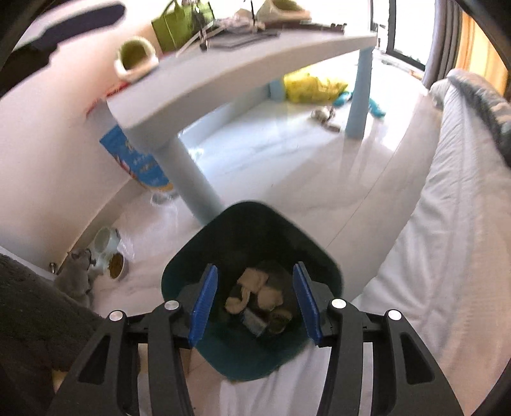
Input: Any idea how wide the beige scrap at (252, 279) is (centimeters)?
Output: 6.2 cm
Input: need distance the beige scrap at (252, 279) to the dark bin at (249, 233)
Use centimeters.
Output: 17.2 cm
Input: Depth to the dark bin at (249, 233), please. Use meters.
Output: 0.379 m
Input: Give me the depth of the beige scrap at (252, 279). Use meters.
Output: 0.491 m
